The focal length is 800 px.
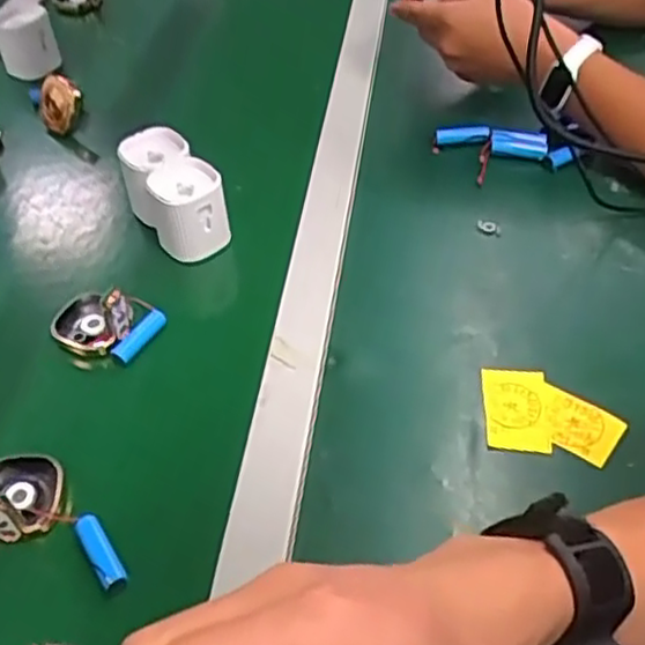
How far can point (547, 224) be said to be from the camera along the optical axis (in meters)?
0.692

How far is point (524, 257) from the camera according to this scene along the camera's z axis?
2.173ft

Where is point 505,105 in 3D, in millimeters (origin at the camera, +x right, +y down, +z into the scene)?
(181, -214, 790)

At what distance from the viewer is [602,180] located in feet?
2.286

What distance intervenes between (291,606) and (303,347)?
1.226ft

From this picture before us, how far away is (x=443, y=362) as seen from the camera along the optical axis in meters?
0.586

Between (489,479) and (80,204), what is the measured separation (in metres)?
0.454

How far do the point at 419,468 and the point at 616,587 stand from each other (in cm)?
22.4

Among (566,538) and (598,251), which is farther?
(598,251)

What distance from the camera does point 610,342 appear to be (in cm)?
58.9

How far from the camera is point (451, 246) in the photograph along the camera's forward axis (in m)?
0.673

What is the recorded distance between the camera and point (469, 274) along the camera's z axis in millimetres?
651

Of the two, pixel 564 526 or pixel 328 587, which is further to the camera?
pixel 564 526

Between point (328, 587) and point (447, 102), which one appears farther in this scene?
point (447, 102)

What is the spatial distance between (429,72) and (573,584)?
0.704m

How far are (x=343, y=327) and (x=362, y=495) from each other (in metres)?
0.139

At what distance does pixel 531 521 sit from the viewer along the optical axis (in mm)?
318

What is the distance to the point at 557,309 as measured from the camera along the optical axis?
61.4cm

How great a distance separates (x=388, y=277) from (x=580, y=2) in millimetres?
452

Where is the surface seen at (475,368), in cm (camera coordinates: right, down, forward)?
(11.0, 3.3, 57.7)

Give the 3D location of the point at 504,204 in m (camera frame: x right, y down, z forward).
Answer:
(0.161, -0.105, 0.709)

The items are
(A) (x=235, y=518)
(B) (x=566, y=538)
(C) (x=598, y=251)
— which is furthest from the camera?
(C) (x=598, y=251)

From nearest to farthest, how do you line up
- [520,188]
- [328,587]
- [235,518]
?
[328,587] → [235,518] → [520,188]
